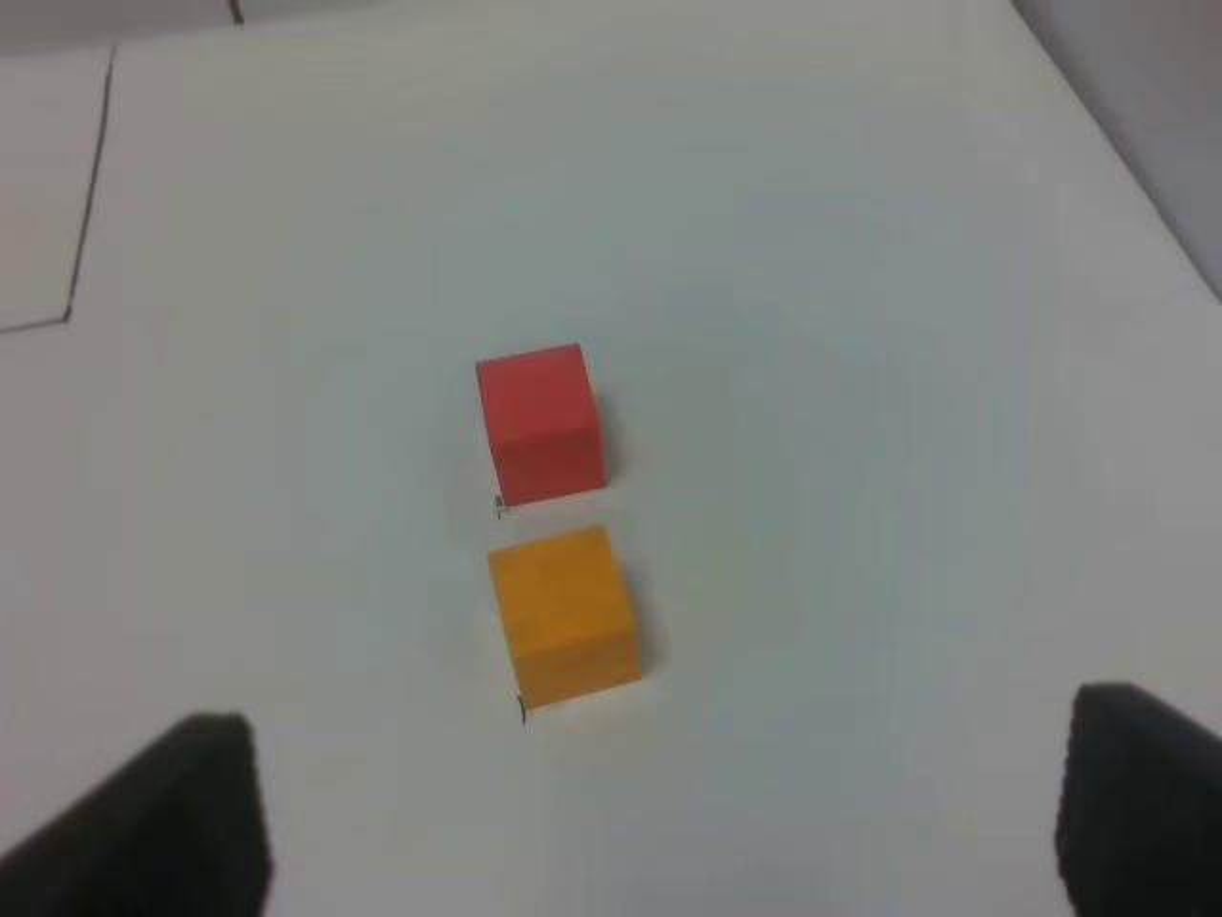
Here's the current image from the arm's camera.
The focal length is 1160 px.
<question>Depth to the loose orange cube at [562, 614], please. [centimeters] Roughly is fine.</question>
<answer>37 cm.</answer>
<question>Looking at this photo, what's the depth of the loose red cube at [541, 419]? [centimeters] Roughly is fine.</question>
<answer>42 cm.</answer>
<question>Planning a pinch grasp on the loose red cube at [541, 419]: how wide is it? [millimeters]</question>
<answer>41 mm.</answer>
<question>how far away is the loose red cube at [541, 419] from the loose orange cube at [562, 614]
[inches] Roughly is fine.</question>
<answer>3 in.</answer>
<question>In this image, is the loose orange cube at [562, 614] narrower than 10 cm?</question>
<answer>Yes.</answer>
